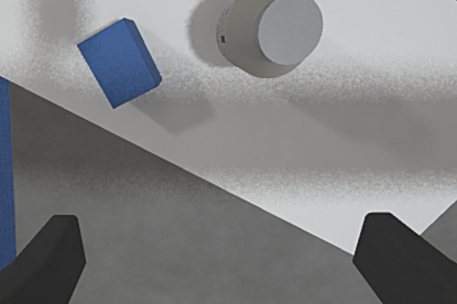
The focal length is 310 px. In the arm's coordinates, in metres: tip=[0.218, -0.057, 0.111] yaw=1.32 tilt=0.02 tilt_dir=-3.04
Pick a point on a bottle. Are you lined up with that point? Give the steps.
Bottle: pixel (272, 30)
Spot straight below the gripper: (199, 108)
Offset right in the image ≈ 0.030 m
Offset up in the image ≈ 0.059 m
Image right, in the arm's axes = (cos(yaw), sin(yaw)) = (cos(1.32), sin(1.32)) = (0.248, 0.969)
Image up, in the arm's axes = (-sin(yaw), cos(yaw)) = (-0.969, 0.248)
Move = offset right · image right + offset up · image up = 0.030 · (0.248, 0.969) + 0.059 · (-0.969, 0.248) = (-0.050, 0.044) m
Target = tip + move = (0.218, -0.057) + (-0.050, 0.044) = (0.168, -0.013) m
Distance to move = √((-0.050)² + 0.044²) = 0.067 m
Lined up (within 0.02 m)? 0.067 ≥ 0.02, so no
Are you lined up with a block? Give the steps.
Block: pixel (120, 62)
Spot straight below the gripper: (199, 108)
Offset right in the image ≈ -0.057 m
Offset up in the image ≈ 0.042 m
Image right, in the arm's axes = (cos(yaw), sin(yaw)) = (cos(1.32), sin(1.32)) = (0.248, 0.969)
Image up, in the arm's axes = (-sin(yaw), cos(yaw)) = (-0.969, 0.248)
Move = offset right · image right + offset up · image up = -0.057 · (0.248, 0.969) + 0.042 · (-0.969, 0.248) = (-0.055, -0.045) m
Target = tip + move = (0.218, -0.057) + (-0.055, -0.045) = (0.163, -0.102) m
Distance to move = √((-0.055)² + (-0.045)²) = 0.071 m
Lined up (within 0.02 m)? 0.071 ≥ 0.02, so no
